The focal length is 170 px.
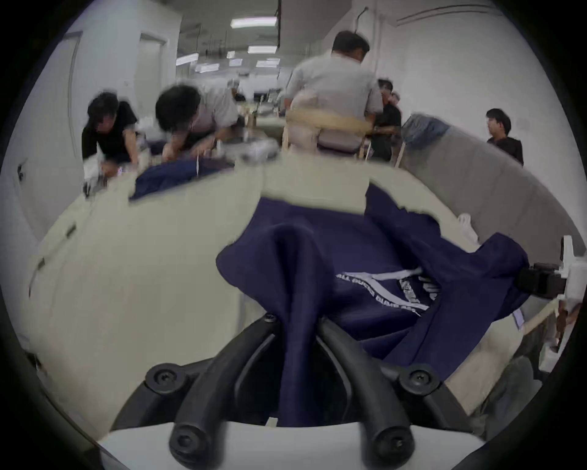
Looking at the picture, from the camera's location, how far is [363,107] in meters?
0.783

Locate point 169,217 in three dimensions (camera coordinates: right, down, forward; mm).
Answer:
(-312, -46, 365)

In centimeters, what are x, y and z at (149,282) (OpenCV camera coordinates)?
(-25.7, 8.4, 23.3)

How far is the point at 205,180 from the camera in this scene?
0.520 meters

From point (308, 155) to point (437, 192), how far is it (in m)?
0.689

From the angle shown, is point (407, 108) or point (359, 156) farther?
point (407, 108)

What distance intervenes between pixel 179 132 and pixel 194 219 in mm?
658

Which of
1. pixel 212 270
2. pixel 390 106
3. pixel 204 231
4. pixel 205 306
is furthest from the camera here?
pixel 390 106

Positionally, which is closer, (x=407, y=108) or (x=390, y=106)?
(x=390, y=106)

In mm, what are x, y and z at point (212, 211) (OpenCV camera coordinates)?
(-200, -59, 395)

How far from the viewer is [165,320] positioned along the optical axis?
0.194 metres

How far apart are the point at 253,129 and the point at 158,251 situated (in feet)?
3.647

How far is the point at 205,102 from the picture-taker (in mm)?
640

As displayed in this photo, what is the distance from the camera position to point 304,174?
60.9cm

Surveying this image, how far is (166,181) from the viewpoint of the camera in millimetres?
461

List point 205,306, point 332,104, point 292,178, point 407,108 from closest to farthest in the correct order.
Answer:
point 205,306 → point 292,178 → point 332,104 → point 407,108

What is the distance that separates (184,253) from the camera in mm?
292

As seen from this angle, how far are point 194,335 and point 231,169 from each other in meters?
0.580

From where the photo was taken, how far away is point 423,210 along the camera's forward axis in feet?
1.721

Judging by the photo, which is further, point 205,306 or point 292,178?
point 292,178

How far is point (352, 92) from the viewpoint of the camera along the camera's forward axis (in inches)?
27.65

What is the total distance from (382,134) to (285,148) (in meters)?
1.366

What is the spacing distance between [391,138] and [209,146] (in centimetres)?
192.3
